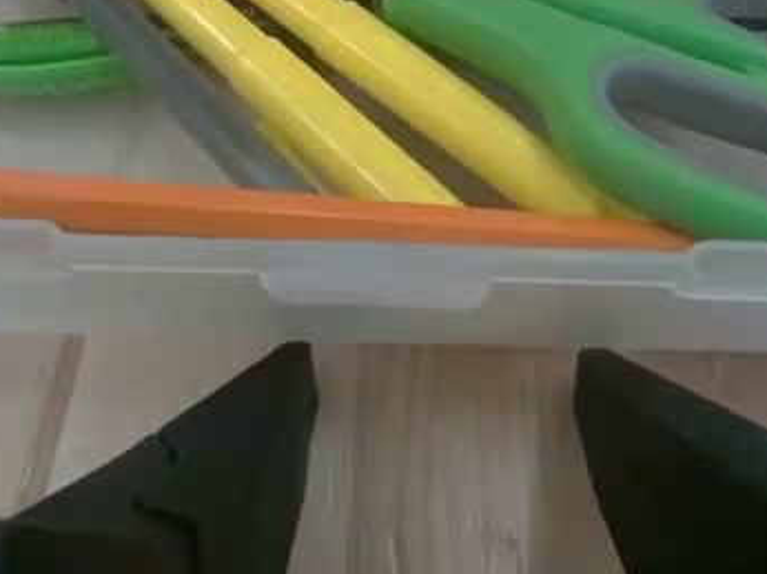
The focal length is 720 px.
Say whether the arm needs to shift left or right to align with the scissors located at (708,69). Tell me briefly. To reach the scissors located at (708,69), the hand has to go right.
